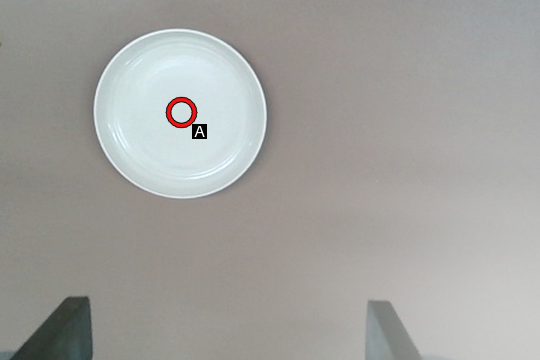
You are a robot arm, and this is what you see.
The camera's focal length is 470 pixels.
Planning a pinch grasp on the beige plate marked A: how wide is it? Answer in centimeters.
Approx. 20.0 centimeters.
